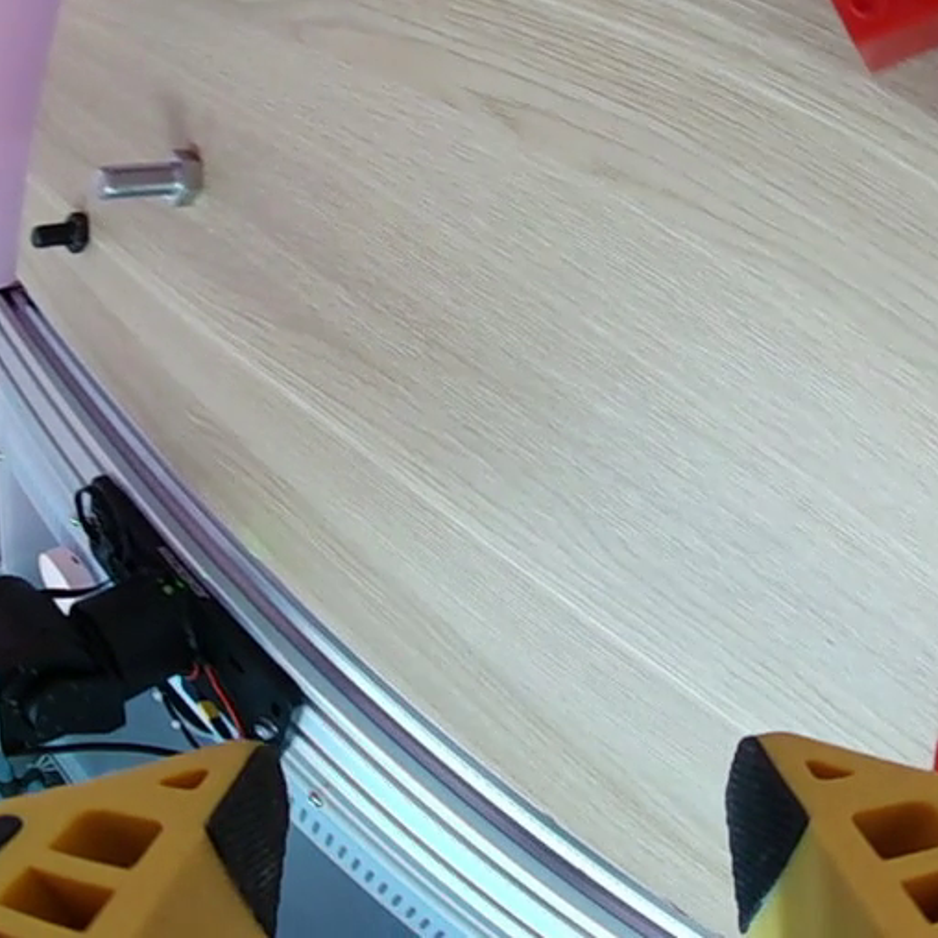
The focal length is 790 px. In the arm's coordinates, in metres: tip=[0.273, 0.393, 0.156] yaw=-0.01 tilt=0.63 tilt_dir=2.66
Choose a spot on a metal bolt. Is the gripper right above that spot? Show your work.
Metal bolt: pixel (176, 180)
Where the gripper would land: (786, 475)
Error right in the image: about -0.261 m
Error up in the image: about 0.096 m
Image right, in the arm's axes = (cos(yaw), sin(yaw)) = (cos(-0.01), sin(-0.01)) = (1.000, -0.010)
Image up, in the arm's axes = (-sin(yaw), cos(yaw)) = (0.010, 1.000)
Move = error right * image right + error up * image up = -0.261 * (1.000, -0.010) + 0.096 * (0.010, 1.000) = (-0.260, 0.099) m
New position = tip + move = (0.273, 0.393) + (-0.260, 0.099) = (0.013, 0.492) m
Length of the move = sqrt((-0.260)^2 + 0.099^2) = 0.278 m
Lined up (within 0.02 m)? 0.278 >= 0.02, so no
